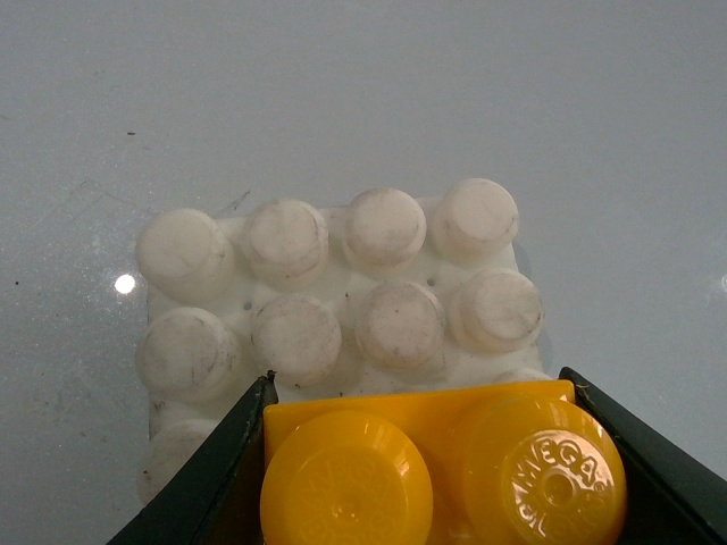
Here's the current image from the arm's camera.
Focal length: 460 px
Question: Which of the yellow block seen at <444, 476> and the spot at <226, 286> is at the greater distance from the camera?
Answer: Looks like the spot at <226, 286>.

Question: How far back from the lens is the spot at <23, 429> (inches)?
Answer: I'd estimate 5.8 inches.

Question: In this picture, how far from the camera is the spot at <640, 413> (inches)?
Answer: The depth is 6.4 inches.

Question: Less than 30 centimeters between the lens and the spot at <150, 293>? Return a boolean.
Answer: true

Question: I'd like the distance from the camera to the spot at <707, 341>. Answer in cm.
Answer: Maybe 17.2 centimeters.

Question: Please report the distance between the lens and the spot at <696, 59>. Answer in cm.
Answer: 21.0 centimeters or so.

